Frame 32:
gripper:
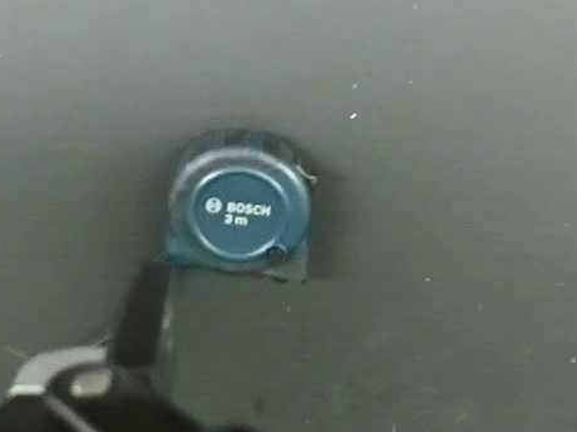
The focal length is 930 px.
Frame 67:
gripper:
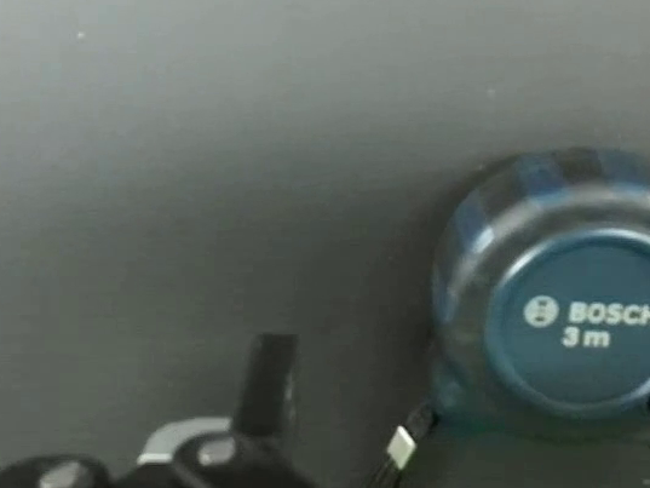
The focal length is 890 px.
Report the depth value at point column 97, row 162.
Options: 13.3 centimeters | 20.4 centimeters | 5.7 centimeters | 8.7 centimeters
20.4 centimeters

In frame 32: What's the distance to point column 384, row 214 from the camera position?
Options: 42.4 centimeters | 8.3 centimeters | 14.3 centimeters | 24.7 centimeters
42.4 centimeters

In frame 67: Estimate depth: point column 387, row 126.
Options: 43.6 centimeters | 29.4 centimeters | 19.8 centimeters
19.8 centimeters

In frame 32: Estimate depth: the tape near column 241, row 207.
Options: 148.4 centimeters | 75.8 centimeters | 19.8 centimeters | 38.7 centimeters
38.7 centimeters

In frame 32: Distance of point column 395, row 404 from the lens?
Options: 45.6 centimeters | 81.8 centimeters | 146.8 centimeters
45.6 centimeters

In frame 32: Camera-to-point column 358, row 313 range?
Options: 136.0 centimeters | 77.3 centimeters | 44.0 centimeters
44.0 centimeters

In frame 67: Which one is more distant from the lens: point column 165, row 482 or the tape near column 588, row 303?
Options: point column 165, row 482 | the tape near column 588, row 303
the tape near column 588, row 303

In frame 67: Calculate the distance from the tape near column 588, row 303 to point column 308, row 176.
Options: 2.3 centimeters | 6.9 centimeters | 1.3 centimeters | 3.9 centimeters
6.9 centimeters

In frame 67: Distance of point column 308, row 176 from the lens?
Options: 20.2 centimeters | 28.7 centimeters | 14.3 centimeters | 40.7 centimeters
20.2 centimeters

